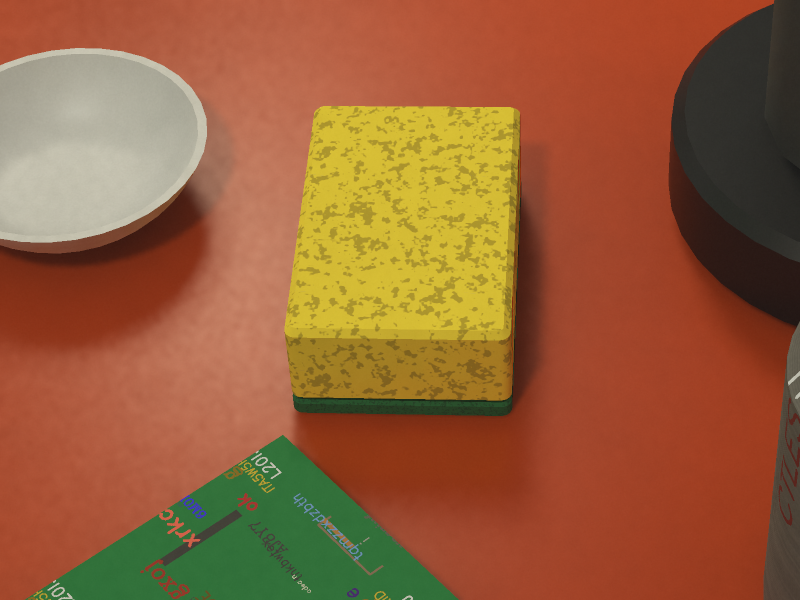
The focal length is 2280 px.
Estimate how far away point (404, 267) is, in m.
0.68
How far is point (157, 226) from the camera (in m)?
0.75
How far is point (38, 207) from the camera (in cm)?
74.9
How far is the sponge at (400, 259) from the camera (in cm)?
68.5
